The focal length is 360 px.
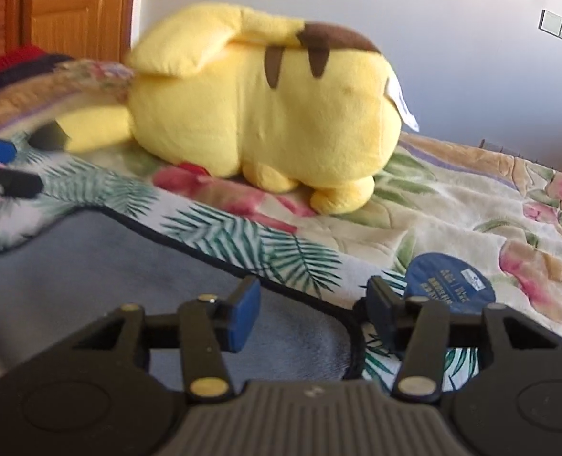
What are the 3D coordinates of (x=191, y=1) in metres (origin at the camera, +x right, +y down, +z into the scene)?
(-0.444, -1.036, 1.365)

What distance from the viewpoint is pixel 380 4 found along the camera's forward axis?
43.20 inches

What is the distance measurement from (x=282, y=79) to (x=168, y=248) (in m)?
0.237

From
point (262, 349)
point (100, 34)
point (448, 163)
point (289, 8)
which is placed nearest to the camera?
point (262, 349)

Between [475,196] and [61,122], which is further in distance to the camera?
[475,196]

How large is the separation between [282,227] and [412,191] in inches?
8.68

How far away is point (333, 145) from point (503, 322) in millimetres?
332

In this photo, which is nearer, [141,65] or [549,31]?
[141,65]

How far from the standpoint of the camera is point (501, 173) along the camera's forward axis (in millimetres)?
551

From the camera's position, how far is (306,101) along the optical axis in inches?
15.04

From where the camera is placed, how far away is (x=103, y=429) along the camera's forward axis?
0.046 m

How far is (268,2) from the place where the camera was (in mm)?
1252

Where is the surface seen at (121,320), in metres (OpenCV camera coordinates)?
(-0.043, 0.025, 0.086)

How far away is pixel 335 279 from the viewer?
30.4 cm

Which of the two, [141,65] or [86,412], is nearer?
[86,412]

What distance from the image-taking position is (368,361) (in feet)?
0.778

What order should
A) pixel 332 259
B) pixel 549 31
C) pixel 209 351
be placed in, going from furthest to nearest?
pixel 549 31 > pixel 332 259 > pixel 209 351

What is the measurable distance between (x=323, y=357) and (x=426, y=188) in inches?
14.05

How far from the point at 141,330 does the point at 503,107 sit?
1437 millimetres

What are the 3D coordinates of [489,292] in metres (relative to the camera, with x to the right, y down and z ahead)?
(0.144, 0.048, 0.214)

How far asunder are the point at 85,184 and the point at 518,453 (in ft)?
1.410

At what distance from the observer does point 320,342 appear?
9.31 inches

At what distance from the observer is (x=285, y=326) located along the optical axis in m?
0.246
